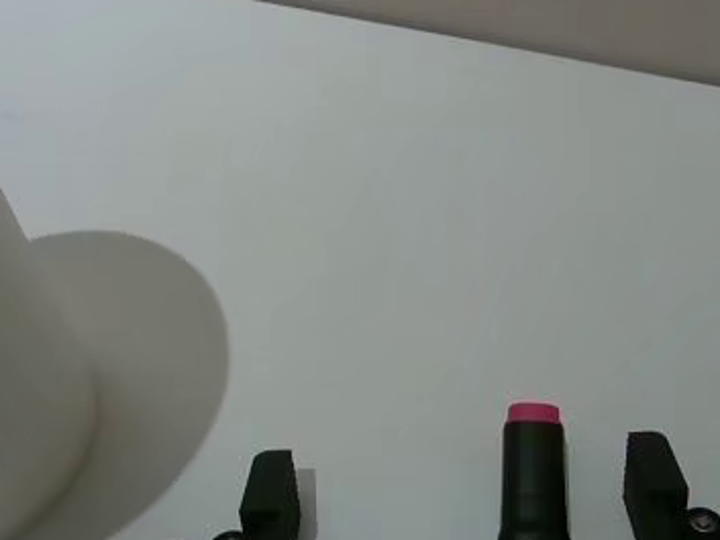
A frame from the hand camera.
is the surface at (537, 172) nearer to camera compared to the red-ended pen seen at (529, 504) Answer: no
How much farther from the viewer is the surface at (190, 9) than the surface at (243, 406), in centimeters? Number only. Answer: 9.1
The surface at (298, 145) and the surface at (537, 172): distance, in centimeters? Number only. Answer: 8.1
What's the range from the camera to the surface at (592, 469), in centimeters? Number only. Answer: 19.5
What's the distance from my viewpoint to the surface at (360, 9), in centimeters? Number only. Answer: 29.1
